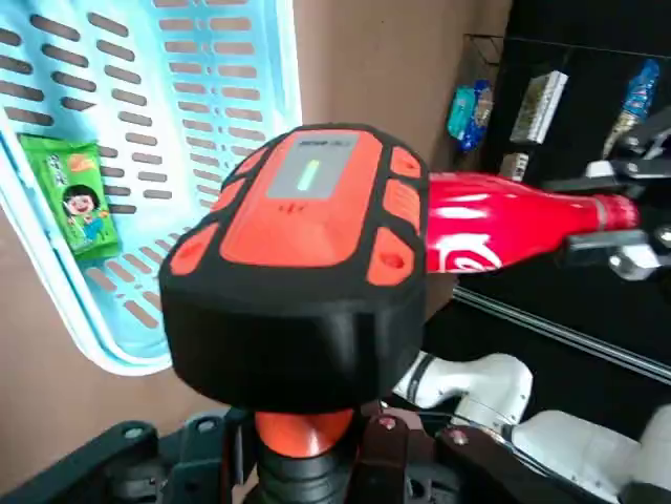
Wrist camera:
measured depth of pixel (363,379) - 8 centimetres
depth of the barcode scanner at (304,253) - 9 centimetres
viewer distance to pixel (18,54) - 34 centimetres
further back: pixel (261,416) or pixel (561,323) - pixel (561,323)
